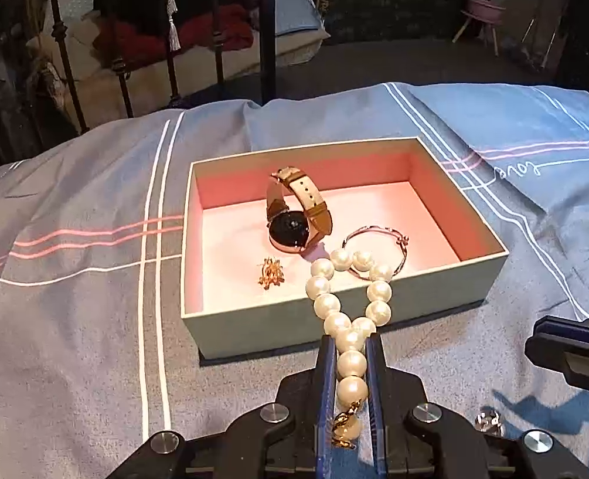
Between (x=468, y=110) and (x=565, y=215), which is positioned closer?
(x=565, y=215)

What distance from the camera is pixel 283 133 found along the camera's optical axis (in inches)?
15.26

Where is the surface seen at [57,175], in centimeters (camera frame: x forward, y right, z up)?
(35.0, -28.0, 7.6)

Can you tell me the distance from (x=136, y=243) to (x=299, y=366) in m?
0.17

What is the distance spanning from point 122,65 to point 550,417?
0.85m

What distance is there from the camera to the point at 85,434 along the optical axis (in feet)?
0.54

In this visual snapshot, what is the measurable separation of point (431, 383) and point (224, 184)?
0.22 meters

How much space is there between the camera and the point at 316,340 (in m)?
0.22

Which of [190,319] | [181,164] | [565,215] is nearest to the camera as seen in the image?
[190,319]

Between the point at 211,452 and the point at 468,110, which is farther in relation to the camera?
the point at 468,110

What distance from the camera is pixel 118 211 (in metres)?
0.31

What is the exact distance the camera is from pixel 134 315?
0.764ft

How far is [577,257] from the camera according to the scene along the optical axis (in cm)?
24.8

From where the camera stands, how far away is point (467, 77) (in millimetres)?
1851

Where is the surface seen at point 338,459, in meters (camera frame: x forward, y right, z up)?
(0.160, 0.019, -0.114)

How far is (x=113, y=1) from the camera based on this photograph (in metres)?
1.06

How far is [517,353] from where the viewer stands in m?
0.19

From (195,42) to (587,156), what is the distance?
1246mm

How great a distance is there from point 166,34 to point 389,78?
1.44 meters

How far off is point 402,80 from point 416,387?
6.459 feet

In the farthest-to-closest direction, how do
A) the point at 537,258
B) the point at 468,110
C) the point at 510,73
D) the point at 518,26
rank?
the point at 518,26
the point at 510,73
the point at 468,110
the point at 537,258

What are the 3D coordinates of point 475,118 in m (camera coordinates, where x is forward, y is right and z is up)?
(0.413, 0.233, 0.163)

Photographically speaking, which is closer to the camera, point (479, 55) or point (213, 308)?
point (213, 308)
